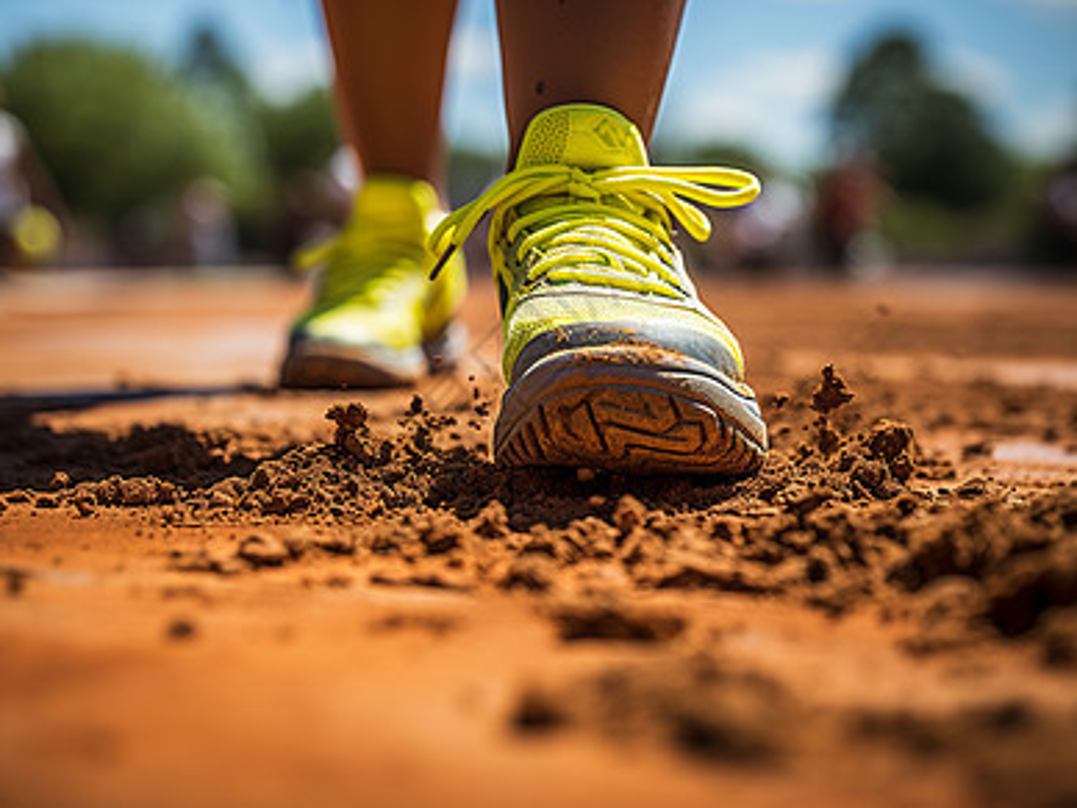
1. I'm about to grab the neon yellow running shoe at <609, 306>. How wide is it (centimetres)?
11.0 centimetres.
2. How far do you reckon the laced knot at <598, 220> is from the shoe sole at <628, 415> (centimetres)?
11.3 centimetres.
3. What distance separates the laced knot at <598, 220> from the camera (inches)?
24.2 inches.
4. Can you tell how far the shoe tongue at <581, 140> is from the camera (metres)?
0.621 metres.
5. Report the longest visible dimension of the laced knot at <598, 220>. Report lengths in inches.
5.4 inches.
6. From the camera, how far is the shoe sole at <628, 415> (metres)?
0.533 metres.
